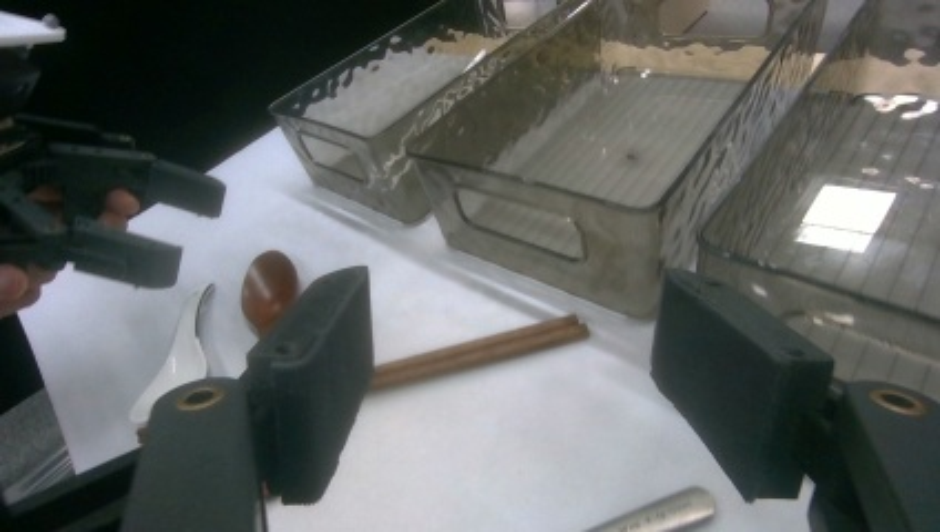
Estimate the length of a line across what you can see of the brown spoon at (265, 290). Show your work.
Physical size ≈ 4.3 cm
Edge pixels: (245, 311), (292, 264)
Size in the image = sqrt((292 - 245)^2 + (311 - 264)^2) = 66 px
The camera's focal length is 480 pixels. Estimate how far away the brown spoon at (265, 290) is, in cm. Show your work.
Depth = focal length * physical size / size in the image = 480 * 4.3 / 66 = 31.3 cm
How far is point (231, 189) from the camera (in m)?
0.478
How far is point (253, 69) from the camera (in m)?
0.939
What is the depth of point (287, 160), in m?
0.490
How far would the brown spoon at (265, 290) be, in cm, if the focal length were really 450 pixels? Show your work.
Depth = focal length * physical size / size in the image = 450 * 4.3 / 66 = 29.3 cm
